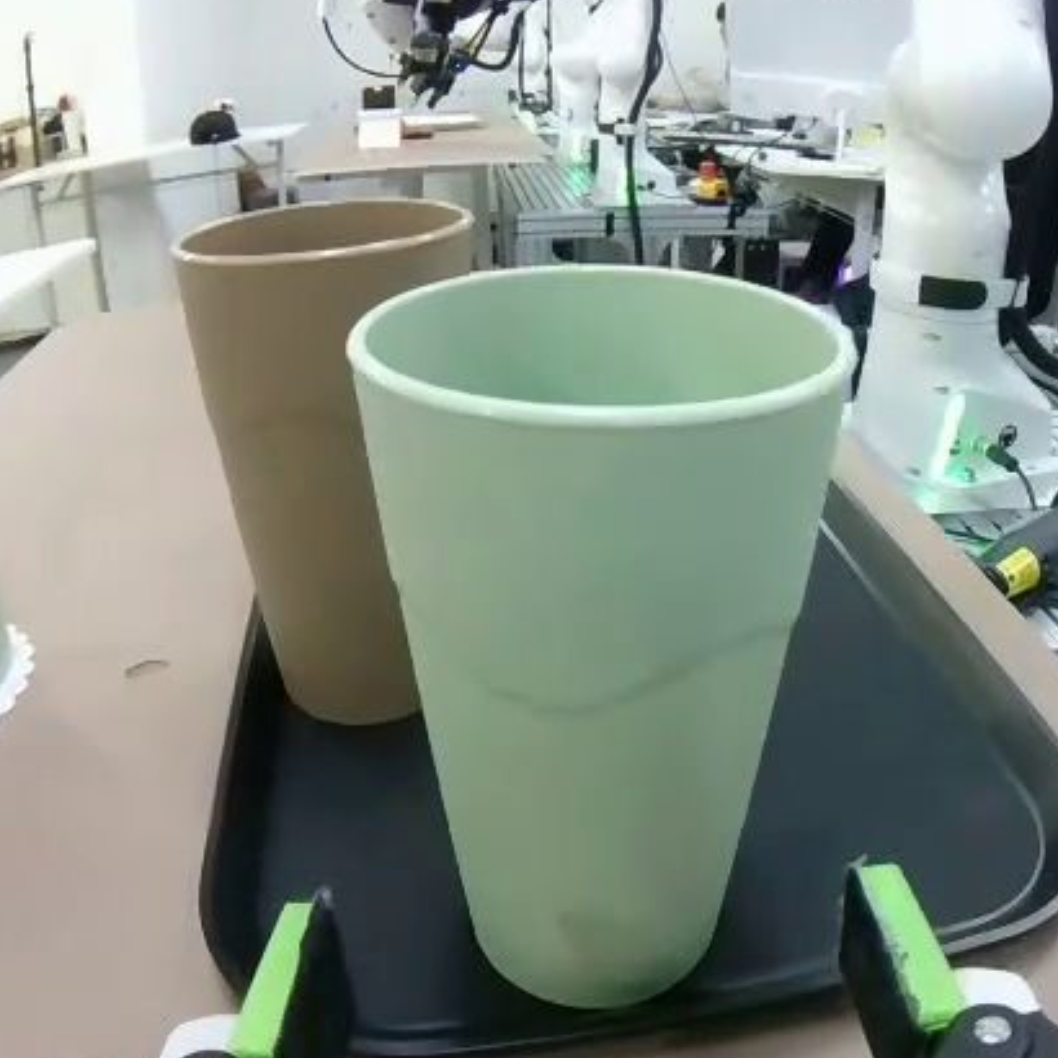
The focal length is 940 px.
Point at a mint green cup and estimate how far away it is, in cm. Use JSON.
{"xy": [599, 439], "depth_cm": 12.0}
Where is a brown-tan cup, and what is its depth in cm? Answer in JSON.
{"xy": [279, 285], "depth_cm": 20.6}
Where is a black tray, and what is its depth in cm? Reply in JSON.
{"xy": [909, 754], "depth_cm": 29.0}
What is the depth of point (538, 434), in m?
0.120
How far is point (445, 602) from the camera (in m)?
0.147
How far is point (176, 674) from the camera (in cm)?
31.6
